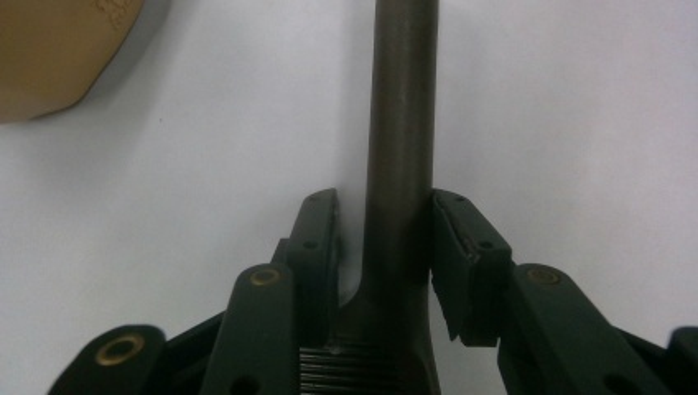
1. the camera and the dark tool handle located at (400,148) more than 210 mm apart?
nope
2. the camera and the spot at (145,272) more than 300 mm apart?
nope
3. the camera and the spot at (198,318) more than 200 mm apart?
nope
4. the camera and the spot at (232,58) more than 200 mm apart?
nope
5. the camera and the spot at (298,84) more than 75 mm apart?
yep
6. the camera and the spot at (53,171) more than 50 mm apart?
yep
